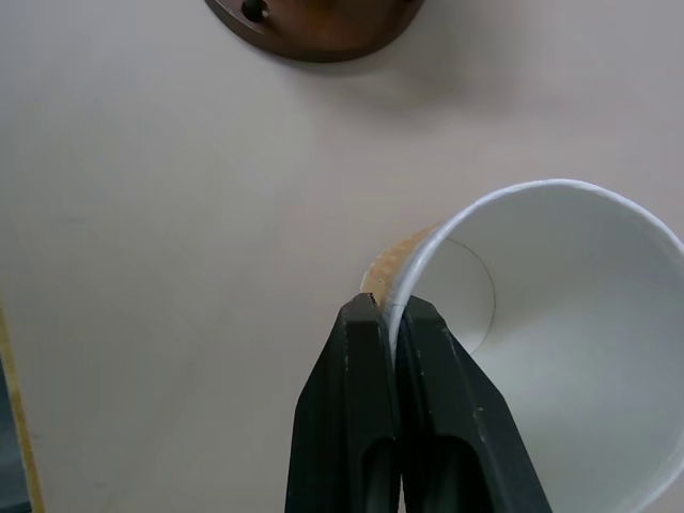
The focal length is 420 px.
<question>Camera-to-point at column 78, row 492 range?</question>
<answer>About 15.3 cm.</answer>
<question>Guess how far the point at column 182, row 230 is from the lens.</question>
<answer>About 16.3 cm.</answer>
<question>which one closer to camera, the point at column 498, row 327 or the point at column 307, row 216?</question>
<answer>The point at column 498, row 327 is nearer.</answer>
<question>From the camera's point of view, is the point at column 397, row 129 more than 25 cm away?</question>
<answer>No</answer>
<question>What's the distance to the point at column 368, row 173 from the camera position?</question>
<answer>I'd say 17.7 cm.</answer>
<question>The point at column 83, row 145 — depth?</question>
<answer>It's roughly 15.8 cm from the lens.</answer>
